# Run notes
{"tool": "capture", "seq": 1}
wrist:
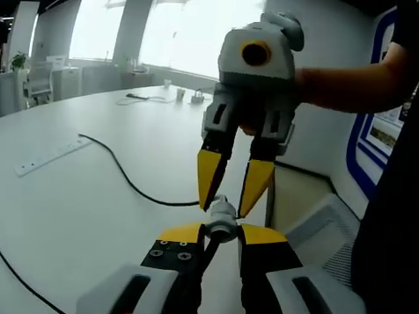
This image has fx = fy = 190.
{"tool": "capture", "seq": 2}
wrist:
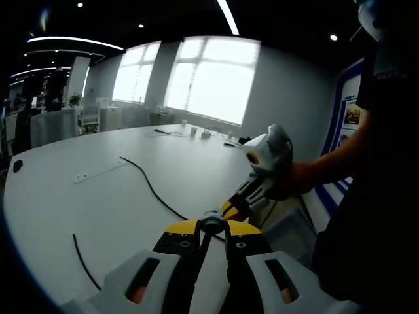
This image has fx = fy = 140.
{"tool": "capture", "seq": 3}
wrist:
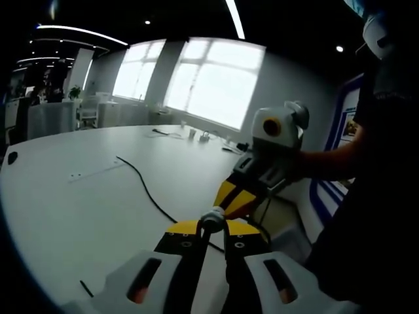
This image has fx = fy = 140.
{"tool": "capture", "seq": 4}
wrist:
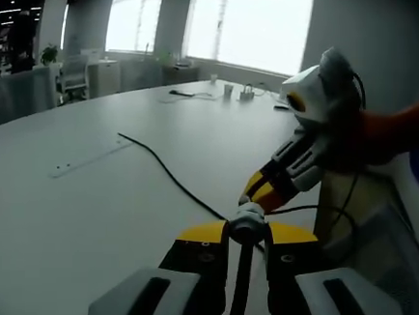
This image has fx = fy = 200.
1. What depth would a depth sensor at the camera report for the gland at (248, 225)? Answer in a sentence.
It's 0.4 ft away.
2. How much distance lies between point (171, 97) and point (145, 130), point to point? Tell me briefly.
About 1.8 ft apart.
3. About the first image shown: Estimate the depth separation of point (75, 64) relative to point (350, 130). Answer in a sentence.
My estimate is 3.6 ft.
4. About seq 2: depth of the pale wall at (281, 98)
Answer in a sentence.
That's 6.5 ft.
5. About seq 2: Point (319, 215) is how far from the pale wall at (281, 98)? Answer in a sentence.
It's about 6.4 ft.
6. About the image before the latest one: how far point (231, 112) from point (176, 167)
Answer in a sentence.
I get 6.4 ft.
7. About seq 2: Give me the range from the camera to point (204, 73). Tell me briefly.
About 7.8 ft from the camera.
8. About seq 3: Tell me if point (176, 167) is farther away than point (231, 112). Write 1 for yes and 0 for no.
0
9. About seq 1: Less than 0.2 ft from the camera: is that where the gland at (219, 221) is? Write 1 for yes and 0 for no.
0
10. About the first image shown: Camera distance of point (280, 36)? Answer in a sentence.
It's 0.4 ft away.
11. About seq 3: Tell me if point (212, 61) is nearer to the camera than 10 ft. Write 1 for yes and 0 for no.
1
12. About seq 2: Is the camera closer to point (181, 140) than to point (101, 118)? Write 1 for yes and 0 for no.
1
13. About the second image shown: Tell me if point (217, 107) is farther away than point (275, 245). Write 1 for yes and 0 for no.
1
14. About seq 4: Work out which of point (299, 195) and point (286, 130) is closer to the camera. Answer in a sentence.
Point (299, 195) is closest.
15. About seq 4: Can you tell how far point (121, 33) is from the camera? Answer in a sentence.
It's 11.3 ft away.
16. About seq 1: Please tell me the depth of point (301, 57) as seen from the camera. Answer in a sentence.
I'd say 6.0 ft.
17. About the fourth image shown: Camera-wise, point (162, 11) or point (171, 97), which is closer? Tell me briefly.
Should be point (171, 97).
